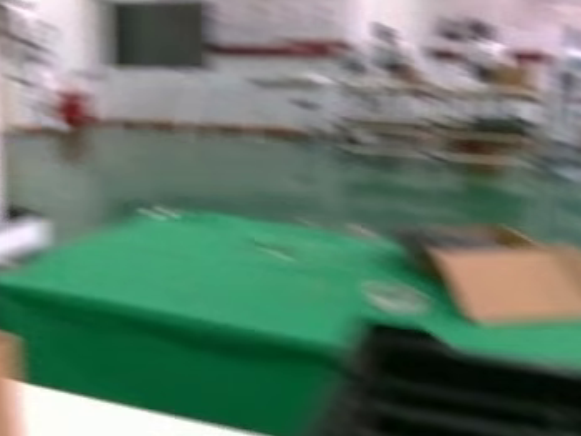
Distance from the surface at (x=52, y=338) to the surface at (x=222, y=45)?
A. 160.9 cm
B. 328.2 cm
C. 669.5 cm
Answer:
C
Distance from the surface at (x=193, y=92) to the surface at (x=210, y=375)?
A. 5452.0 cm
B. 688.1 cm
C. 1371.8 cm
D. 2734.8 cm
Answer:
B
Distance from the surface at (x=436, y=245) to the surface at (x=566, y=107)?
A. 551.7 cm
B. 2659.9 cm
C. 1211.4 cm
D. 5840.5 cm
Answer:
A
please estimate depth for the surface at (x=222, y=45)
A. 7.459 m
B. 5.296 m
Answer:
A
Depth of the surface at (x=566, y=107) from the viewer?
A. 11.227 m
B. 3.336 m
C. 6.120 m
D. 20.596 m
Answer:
C
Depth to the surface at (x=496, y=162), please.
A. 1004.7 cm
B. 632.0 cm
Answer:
B
